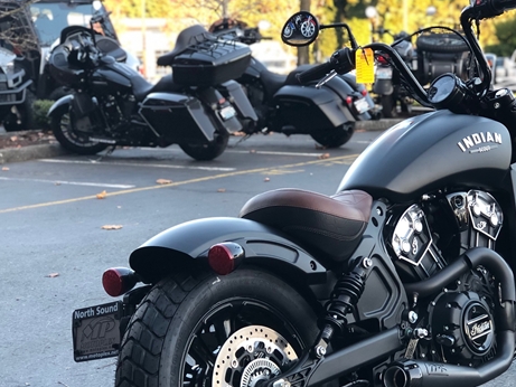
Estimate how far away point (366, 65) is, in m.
3.62
